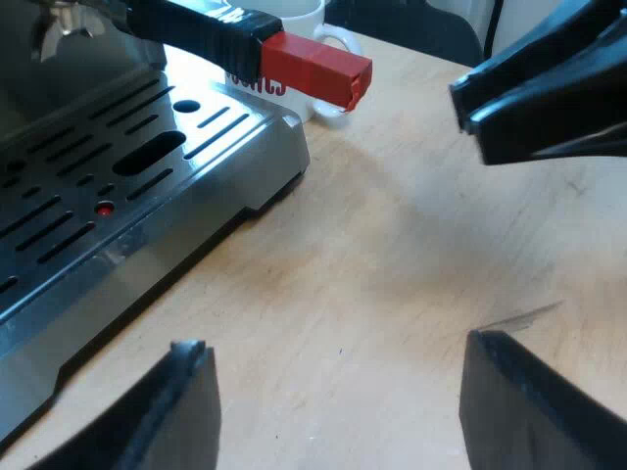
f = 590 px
> How far is the white mug seen at [304, 24] from me, looking through this camera? A rough figure will do.
Approximately 45 centimetres
> I'd like the distance from the camera to the coffee machine seen at [59, 117]. A rough figure will do.
Approximately 39 centimetres
> what depth is the dark handle seen at [196, 29] at
A rough figure will do.
Approximately 27 centimetres
